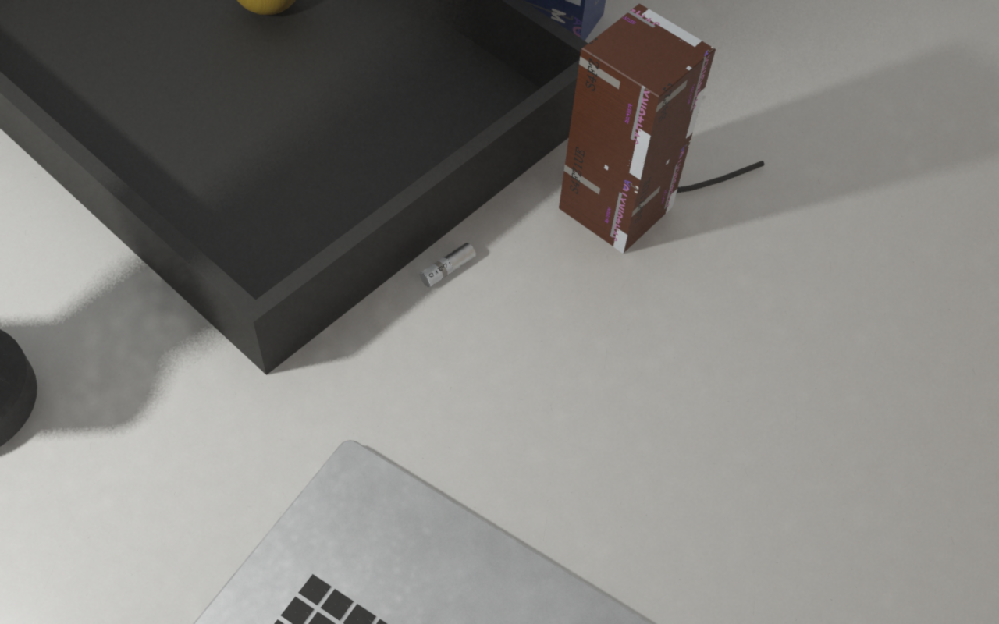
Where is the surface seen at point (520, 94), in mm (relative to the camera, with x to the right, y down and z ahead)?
(20, -205, 1046)

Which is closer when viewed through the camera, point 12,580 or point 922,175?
point 12,580

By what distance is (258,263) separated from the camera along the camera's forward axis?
36.27 inches

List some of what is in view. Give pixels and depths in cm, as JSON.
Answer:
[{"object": "box", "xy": [632, 125], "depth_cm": 83.4}]

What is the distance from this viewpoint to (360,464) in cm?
81.2

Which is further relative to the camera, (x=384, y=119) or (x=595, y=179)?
(x=384, y=119)

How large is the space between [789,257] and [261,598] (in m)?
0.519

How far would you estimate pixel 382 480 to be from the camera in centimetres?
80.6

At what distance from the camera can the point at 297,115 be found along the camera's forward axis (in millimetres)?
1017

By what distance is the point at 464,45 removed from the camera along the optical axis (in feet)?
3.543

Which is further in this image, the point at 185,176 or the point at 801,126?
the point at 801,126

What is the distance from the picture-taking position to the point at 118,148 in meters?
0.985

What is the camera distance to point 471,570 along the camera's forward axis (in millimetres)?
771

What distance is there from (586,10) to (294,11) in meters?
0.289

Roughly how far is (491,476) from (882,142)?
20.00 inches

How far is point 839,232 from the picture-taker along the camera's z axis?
974 mm

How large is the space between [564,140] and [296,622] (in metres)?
0.498

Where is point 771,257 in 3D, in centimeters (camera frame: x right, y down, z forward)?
(23.4, -4.7, 95.4)
